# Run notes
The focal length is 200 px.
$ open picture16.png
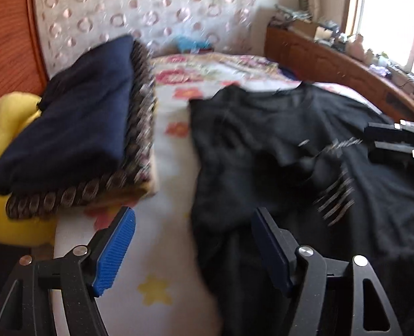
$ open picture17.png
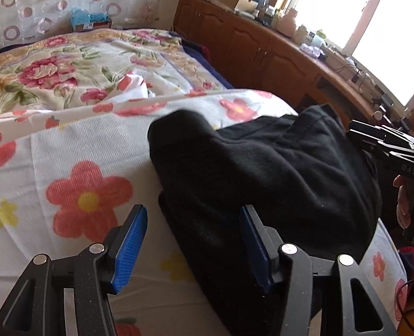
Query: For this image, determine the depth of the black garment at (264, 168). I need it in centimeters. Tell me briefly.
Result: The depth is 13.1 cm.
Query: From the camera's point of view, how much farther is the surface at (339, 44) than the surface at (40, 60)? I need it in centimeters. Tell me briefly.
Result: Looks like 48.3 cm.
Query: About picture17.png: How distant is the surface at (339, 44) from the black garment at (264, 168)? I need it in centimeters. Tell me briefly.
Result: I'd say 157.9 cm.
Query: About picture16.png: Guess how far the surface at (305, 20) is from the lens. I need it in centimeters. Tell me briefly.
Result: I'd say 138.4 cm.
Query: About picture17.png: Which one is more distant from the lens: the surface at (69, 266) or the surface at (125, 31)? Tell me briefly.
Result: I think the surface at (125, 31).
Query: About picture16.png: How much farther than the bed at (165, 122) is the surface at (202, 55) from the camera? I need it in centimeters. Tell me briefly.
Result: 99.6 cm farther.
